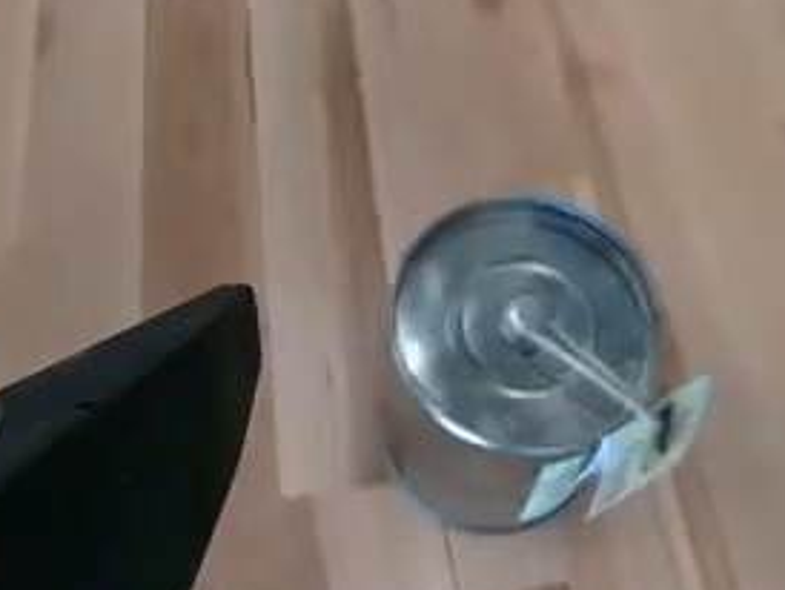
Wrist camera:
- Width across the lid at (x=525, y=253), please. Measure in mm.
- 72 mm
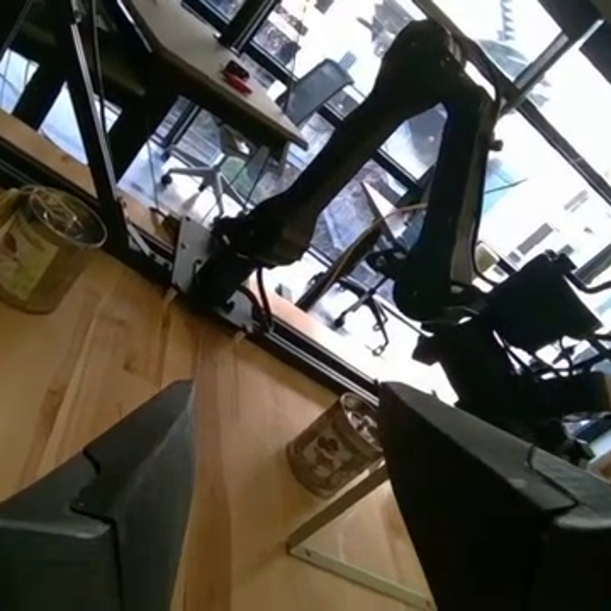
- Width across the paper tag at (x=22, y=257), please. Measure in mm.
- 45 mm
